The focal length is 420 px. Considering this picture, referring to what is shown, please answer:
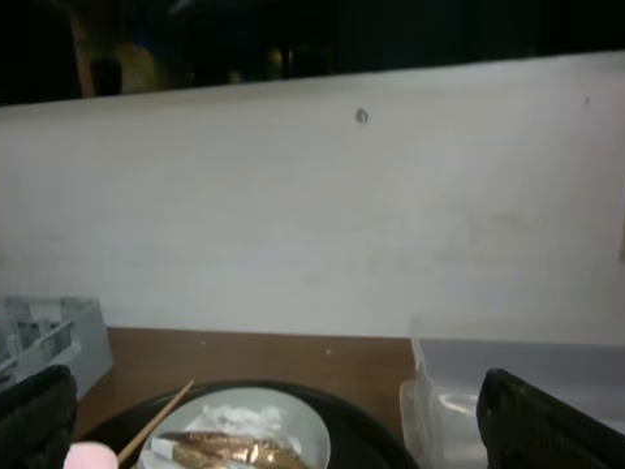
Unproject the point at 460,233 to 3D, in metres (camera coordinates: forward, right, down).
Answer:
(0.613, 0.206, -0.001)

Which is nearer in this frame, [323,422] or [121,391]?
[323,422]

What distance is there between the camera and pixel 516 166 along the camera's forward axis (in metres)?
0.583

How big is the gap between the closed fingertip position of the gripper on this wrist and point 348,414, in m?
0.406

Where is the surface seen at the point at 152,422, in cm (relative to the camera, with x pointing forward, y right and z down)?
(44.7, -17.4, 20.6)

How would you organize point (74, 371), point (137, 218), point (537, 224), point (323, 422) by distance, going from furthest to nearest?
point (137, 218), point (537, 224), point (74, 371), point (323, 422)

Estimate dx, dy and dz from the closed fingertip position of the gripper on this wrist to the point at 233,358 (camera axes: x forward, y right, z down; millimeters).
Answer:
(521, -108, 149)

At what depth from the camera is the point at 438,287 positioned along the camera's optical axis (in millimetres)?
635

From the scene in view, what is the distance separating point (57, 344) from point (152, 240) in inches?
8.74

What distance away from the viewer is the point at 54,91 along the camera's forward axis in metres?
0.648

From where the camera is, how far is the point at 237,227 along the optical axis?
64.8 centimetres

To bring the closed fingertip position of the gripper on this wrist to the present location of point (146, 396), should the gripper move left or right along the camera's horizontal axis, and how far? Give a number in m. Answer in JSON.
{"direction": "left", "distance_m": 0.205}

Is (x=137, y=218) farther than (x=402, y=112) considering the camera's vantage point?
Yes

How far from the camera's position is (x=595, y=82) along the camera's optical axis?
1.804 ft

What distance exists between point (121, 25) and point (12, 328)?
0.489 metres

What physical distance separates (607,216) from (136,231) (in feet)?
2.228

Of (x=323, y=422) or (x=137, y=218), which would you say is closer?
(x=323, y=422)

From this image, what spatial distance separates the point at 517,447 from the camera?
3.31 inches

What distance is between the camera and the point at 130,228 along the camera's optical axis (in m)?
0.670

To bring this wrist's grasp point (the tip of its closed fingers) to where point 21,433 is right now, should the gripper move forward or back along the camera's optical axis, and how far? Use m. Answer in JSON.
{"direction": "back", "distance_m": 0.023}

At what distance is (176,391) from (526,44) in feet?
2.008

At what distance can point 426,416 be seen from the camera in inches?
16.16

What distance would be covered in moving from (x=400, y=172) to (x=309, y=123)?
0.145 m

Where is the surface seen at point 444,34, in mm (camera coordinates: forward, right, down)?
(561, 170, -259)

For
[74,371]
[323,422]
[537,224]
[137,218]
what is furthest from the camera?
[137,218]

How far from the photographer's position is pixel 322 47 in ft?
1.915

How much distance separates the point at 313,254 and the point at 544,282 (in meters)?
0.325
